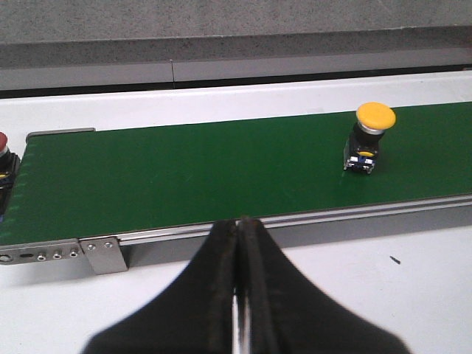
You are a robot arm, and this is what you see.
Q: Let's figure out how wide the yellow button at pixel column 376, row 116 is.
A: Measured across, the yellow button at pixel column 376, row 116 comes to 4cm.
